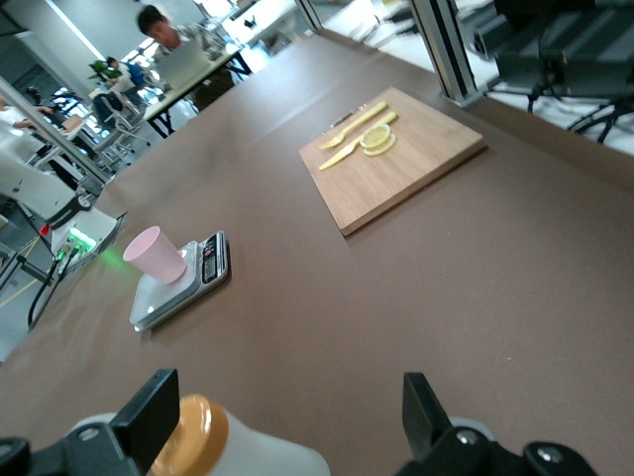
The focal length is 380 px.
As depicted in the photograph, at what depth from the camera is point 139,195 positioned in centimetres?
132.0

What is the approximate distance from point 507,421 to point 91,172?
1.87m

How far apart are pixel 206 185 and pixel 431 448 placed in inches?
39.43

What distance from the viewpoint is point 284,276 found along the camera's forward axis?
58.0 cm

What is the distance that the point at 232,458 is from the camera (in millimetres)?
249

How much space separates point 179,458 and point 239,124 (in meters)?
1.15

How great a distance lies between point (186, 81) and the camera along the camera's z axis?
2591 millimetres

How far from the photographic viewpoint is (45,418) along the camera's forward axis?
66.4 centimetres

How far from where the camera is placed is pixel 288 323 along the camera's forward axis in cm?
50.6

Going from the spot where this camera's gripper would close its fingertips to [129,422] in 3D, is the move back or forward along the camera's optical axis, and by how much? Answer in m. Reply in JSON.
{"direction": "back", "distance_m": 0.051}

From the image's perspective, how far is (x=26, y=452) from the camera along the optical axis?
4.01 inches

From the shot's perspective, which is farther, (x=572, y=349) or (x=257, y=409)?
(x=257, y=409)

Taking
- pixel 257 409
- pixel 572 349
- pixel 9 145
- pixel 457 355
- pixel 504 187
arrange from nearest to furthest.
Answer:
pixel 572 349 → pixel 457 355 → pixel 257 409 → pixel 504 187 → pixel 9 145

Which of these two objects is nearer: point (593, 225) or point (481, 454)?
point (481, 454)

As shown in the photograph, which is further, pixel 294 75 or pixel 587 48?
pixel 294 75

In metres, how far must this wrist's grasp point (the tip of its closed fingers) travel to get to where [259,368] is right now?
0.34

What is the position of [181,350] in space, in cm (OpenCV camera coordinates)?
(-21.3, 17.1, 59.1)

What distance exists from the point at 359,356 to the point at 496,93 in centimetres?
47.4

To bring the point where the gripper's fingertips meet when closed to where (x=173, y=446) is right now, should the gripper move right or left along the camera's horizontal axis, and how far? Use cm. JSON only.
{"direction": "left", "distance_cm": 8.2}

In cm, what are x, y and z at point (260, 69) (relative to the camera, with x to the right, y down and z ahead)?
(-25.7, -73.5, 165.4)

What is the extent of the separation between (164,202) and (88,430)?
1096mm

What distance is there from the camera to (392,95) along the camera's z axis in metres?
0.76

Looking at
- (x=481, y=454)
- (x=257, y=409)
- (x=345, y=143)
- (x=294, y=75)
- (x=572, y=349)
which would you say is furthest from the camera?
(x=294, y=75)

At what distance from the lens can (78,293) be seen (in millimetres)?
997

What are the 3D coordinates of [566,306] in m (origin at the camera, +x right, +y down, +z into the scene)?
(0.218, 0.059, 0.336)

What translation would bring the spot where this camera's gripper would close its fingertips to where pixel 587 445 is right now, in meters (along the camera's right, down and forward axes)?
(0.199, 0.084, 0.102)

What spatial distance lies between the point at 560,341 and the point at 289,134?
2.550 ft
